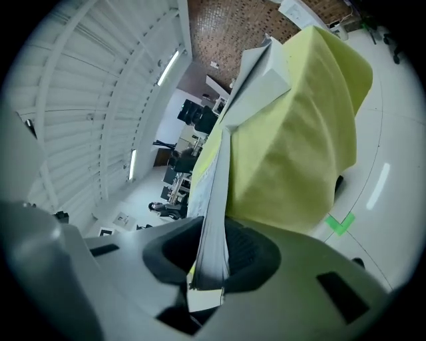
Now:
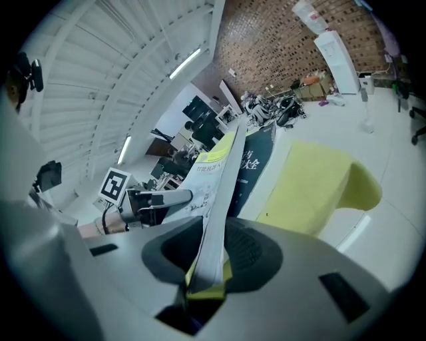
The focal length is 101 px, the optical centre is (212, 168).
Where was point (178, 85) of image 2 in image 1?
[167, 92]
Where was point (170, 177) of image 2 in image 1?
[183, 177]
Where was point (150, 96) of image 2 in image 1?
[144, 108]
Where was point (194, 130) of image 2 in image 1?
[195, 122]
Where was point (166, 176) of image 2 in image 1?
[178, 178]
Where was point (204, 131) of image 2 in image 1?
[204, 121]
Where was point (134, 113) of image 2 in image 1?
[133, 127]
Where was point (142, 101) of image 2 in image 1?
[138, 114]
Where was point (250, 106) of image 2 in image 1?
hidden
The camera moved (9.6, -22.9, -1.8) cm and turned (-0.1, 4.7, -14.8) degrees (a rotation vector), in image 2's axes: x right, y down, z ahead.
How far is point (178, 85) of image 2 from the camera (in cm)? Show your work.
In image 1: (167, 92)
Lens distortion: too large to triangulate
Depth by eye ≈ 292.3 cm
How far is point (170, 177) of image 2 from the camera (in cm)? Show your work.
In image 1: (183, 177)
Lens distortion: small
Corrected for the turn = (183, 177) rotated by (0.1, -4.7, 14.8) degrees = (173, 168)
Parallax in y = 168 − 177 = -9 px, too small to triangulate
Depth by eye ≈ 264.1 cm
